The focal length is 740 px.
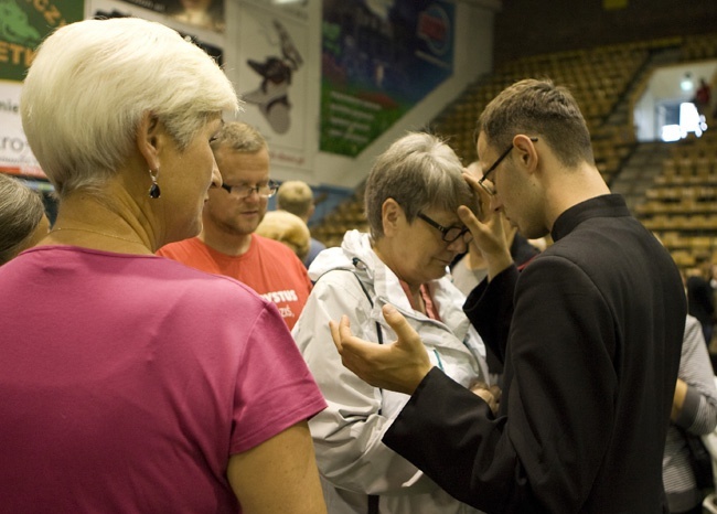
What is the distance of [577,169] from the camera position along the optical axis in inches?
60.6

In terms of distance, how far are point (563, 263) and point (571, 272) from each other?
23 mm

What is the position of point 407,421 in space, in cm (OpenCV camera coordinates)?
(9, 31, 139)

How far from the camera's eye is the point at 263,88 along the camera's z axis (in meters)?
10.7

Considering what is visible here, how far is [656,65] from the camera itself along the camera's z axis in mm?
13852

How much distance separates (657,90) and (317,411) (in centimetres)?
1608

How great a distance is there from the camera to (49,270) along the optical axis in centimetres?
93

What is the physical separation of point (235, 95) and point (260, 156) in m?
1.52

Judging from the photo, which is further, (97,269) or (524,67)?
(524,67)

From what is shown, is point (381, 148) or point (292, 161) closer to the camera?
point (292, 161)

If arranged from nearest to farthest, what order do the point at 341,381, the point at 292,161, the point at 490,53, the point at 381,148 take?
the point at 341,381 → the point at 292,161 → the point at 381,148 → the point at 490,53

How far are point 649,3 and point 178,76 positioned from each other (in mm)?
15528

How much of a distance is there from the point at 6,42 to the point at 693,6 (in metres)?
12.2

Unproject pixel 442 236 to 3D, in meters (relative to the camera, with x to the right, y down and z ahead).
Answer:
(0.21, -0.05, 1.85)

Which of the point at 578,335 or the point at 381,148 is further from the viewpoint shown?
the point at 381,148

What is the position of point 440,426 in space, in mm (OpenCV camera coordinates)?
(152, 314, 1366)

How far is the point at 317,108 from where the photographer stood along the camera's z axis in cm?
1162

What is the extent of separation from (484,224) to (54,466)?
1313 mm

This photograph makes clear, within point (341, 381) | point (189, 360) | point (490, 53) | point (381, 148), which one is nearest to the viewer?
point (189, 360)

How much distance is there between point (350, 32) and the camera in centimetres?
1230

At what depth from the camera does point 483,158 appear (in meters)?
1.67

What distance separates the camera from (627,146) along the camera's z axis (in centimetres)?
1254

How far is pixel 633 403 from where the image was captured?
137 cm
